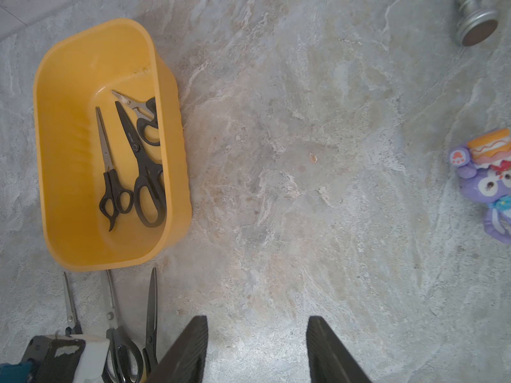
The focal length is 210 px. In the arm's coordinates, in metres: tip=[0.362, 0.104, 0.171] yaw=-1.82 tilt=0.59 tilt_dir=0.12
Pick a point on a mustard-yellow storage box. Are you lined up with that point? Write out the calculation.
Mustard-yellow storage box: pixel (68, 133)
Going straight down, the gripper lands at: (289, 261)
Gap right in the image ≈ -0.285 m
Gap up in the image ≈ 0.151 m
Image right, in the arm's axes = (cos(yaw), sin(yaw)) = (cos(-1.82), sin(-1.82)) = (-0.247, -0.969)
Image up, in the arm's axes = (-sin(yaw), cos(yaw)) = (0.969, -0.247)
Move = gap right × image right + gap up × image up = -0.285 × (-0.247, -0.969) + 0.151 × (0.969, -0.247) = (0.217, 0.239) m
Goal = tip + move = (0.362, 0.104) + (0.217, 0.239) = (0.579, 0.343) m
Distance to move = √(0.217² + 0.239²) = 0.323 m
Lined up (within 0.02 m)? 0.323 ≥ 0.02, so no
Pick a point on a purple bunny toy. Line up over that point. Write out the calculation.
Purple bunny toy: pixel (493, 185)
Going straight down, the gripper lands at: (289, 261)
Gap right in the image ≈ 0.177 m
Gap up in the image ≈ 0.074 m
Image right, in the arm's axes = (cos(yaw), sin(yaw)) = (cos(-1.82), sin(-1.82)) = (-0.247, -0.969)
Image up, in the arm's axes = (-sin(yaw), cos(yaw)) = (0.969, -0.247)
Move = gap right × image right + gap up × image up = 0.177 × (-0.247, -0.969) + 0.074 × (0.969, -0.247) = (0.028, -0.190) m
Goal = tip + move = (0.362, 0.104) + (0.028, -0.190) = (0.390, -0.086) m
Distance to move = √(0.028² + (-0.190)²) = 0.192 m
Lined up before moving (within 0.02 m)? 0.192 ≥ 0.02, so no
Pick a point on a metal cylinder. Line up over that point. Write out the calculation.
Metal cylinder: pixel (477, 19)
Going straight down, the gripper lands at: (289, 261)
Gap right in the image ≈ 0.172 m
Gap up in the image ≈ 0.214 m
Image right, in the arm's axes = (cos(yaw), sin(yaw)) = (cos(-1.82), sin(-1.82)) = (-0.247, -0.969)
Image up, in the arm's axes = (-sin(yaw), cos(yaw)) = (0.969, -0.247)
Move = gap right × image right + gap up × image up = 0.172 × (-0.247, -0.969) + 0.214 × (0.969, -0.247) = (0.165, -0.220) m
Goal = tip + move = (0.362, 0.104) + (0.165, -0.220) = (0.527, -0.116) m
Distance to move = √(0.165² + (-0.220)²) = 0.275 m
Lined up before moving (within 0.02 m)? 0.275 ≥ 0.02, so no
